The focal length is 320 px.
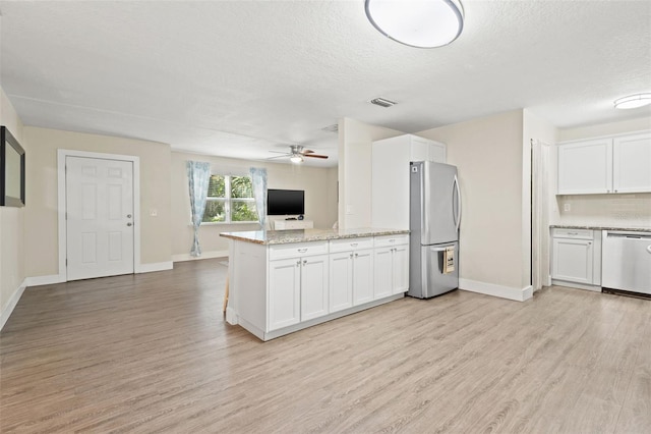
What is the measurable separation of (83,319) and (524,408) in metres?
4.04

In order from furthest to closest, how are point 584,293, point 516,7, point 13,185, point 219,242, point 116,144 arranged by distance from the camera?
point 219,242, point 116,144, point 584,293, point 13,185, point 516,7

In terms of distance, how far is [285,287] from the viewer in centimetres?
293

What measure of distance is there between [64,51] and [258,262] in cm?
226

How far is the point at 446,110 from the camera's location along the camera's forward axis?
408 centimetres

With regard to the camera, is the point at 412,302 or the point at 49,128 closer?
the point at 412,302

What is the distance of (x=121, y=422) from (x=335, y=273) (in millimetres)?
2053

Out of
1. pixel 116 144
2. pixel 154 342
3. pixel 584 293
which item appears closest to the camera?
pixel 154 342

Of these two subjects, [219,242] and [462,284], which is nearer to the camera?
[462,284]

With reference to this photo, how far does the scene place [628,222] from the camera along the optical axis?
4602 mm

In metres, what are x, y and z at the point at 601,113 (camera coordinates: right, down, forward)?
(3.62, -1.35, 4.23)

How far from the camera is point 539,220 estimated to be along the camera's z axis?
14.4ft

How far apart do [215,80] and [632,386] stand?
13.3 feet

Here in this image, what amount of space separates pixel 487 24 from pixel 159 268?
20.3 feet

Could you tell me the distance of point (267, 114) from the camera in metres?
4.27

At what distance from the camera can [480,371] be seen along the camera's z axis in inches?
91.2

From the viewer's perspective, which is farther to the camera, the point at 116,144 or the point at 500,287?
the point at 116,144

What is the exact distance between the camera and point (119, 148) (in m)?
5.60

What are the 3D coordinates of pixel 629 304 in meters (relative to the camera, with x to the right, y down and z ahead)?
(3.66, 1.05, 3.89)

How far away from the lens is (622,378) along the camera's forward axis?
7.25ft

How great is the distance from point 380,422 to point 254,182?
701 centimetres

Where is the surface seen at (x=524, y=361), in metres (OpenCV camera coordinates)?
(1.52, 1.10, 2.47)

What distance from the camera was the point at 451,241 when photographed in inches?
176
